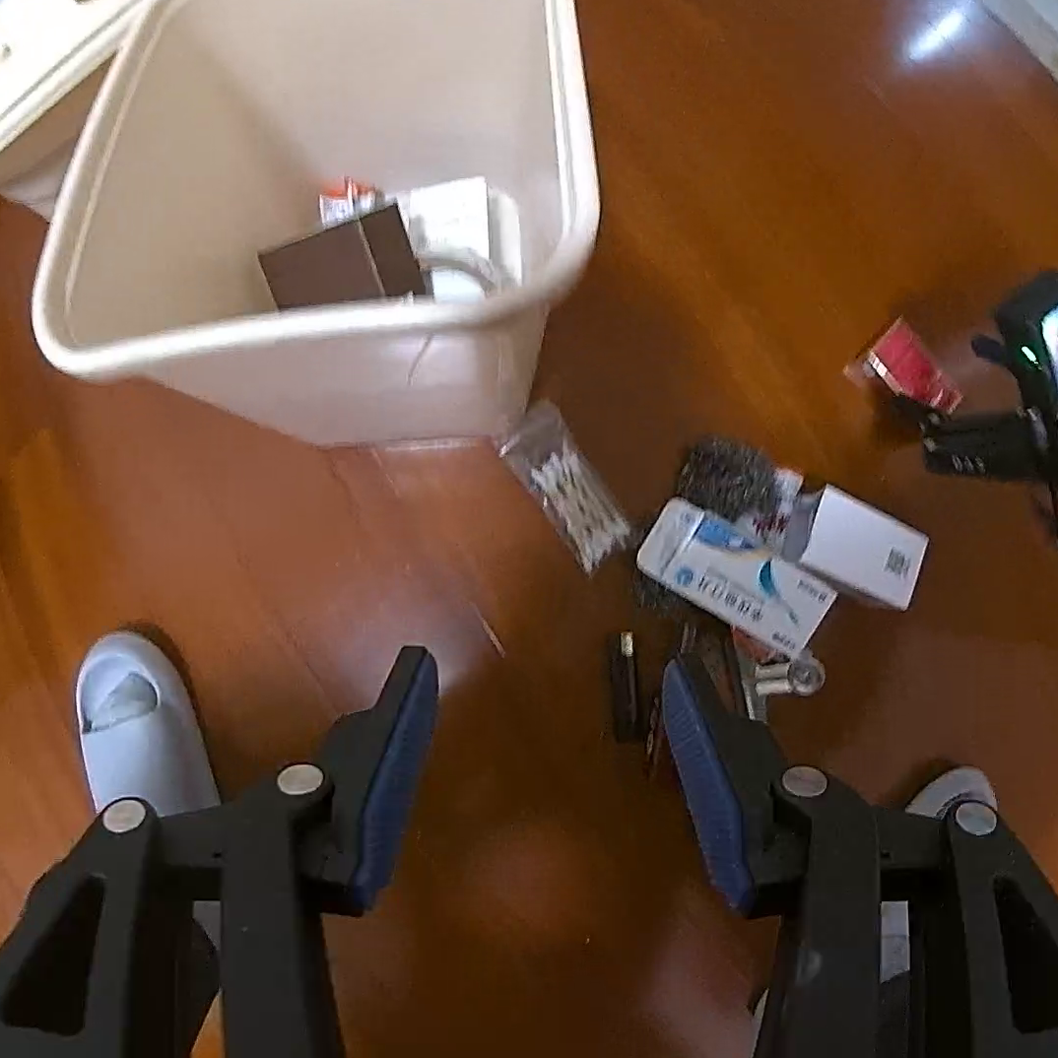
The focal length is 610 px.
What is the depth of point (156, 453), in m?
0.405
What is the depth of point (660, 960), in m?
0.376
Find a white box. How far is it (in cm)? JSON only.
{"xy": [693, 550], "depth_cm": 37.1}
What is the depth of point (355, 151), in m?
0.359
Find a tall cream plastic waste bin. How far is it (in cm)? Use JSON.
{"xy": [397, 51], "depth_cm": 27.3}
